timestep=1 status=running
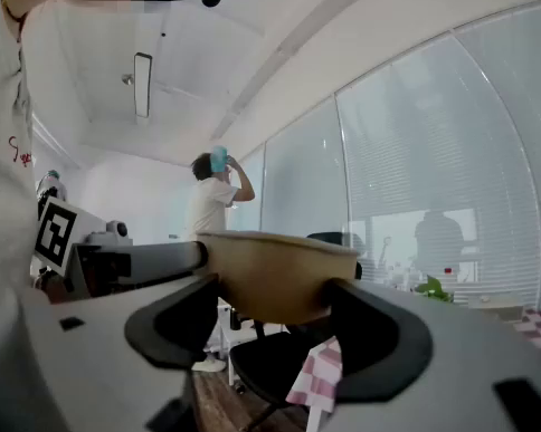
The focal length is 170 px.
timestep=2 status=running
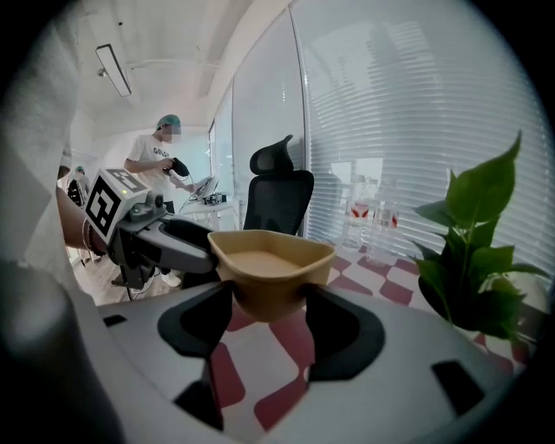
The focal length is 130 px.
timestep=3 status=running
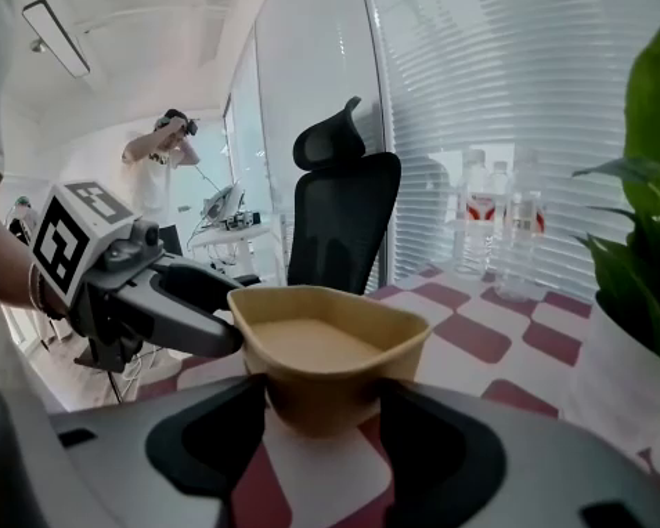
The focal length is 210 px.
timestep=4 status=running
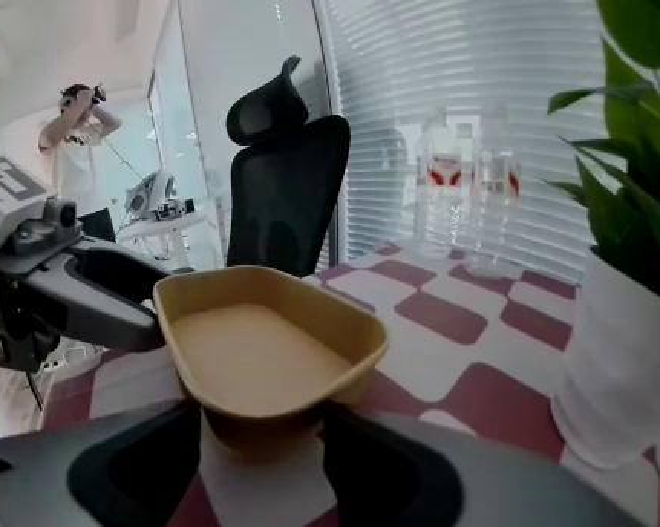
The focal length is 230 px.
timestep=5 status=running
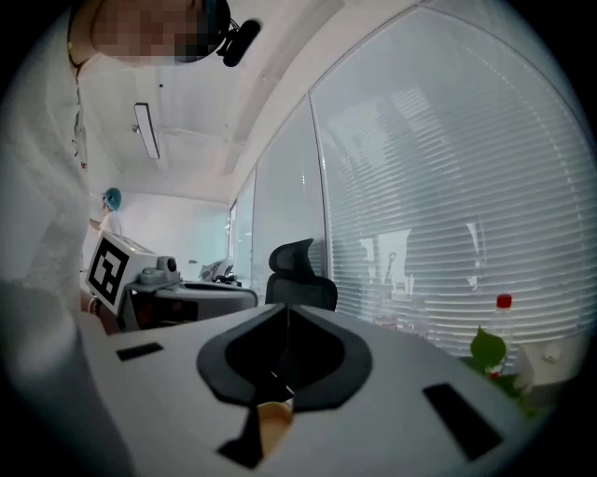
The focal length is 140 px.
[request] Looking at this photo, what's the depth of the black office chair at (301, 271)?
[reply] approximately 0.6m
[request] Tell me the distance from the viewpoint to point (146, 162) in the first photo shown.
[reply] approximately 2.7m
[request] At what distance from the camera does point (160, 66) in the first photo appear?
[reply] approximately 1.5m
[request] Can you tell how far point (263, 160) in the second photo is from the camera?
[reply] approximately 0.7m
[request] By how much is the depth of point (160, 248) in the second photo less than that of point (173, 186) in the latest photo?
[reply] 2.4m
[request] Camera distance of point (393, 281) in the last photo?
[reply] approximately 0.4m
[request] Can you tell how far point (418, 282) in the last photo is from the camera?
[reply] approximately 0.3m
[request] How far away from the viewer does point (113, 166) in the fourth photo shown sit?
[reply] approximately 2.0m
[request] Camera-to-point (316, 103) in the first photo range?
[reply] approximately 1.3m
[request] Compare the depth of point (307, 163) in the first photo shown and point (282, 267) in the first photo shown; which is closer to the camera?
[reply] point (282, 267) in the first photo shown
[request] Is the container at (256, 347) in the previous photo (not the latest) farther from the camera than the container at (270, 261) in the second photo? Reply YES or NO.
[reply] NO
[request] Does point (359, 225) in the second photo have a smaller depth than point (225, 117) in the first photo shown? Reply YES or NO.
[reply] YES
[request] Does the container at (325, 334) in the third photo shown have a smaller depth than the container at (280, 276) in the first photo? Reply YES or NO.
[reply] NO
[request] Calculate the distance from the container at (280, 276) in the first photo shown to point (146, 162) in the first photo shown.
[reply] approximately 3.7m
